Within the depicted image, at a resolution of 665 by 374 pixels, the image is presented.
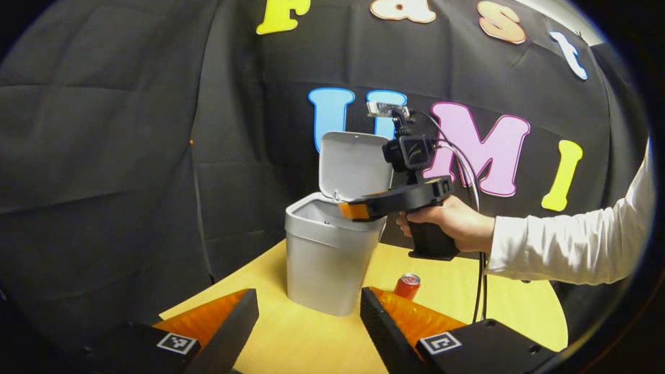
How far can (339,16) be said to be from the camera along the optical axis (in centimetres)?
60.8

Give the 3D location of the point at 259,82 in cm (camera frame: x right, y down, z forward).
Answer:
(-27.2, -45.8, 76.9)

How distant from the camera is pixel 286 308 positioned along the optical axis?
1.660 ft

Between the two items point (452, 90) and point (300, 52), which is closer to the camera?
point (452, 90)

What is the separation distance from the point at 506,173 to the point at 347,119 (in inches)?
23.41

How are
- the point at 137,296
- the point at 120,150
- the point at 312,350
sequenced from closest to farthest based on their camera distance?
the point at 312,350 < the point at 120,150 < the point at 137,296

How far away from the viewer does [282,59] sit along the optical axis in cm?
71.9

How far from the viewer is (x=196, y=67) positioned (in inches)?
24.15

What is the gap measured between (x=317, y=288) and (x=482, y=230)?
0.390 meters

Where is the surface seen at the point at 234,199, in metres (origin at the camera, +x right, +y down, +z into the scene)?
(-0.407, 0.059, 0.893)

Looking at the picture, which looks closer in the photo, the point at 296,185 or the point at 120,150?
the point at 120,150

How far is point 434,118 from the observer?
0.652 meters

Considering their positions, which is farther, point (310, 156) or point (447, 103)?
point (310, 156)

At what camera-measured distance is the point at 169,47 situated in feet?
1.603

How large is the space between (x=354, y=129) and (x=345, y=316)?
636mm

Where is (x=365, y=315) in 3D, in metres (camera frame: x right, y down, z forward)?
(0.024, 0.095, 0.127)

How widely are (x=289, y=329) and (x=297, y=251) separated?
22.7 centimetres

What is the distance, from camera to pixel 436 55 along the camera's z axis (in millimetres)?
574

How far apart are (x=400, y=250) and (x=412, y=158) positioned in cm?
67.6

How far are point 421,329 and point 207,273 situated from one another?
1052mm

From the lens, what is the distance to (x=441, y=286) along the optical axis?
2.071 ft

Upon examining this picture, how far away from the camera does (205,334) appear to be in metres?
0.073

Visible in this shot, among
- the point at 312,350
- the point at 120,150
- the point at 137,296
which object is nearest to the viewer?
the point at 312,350
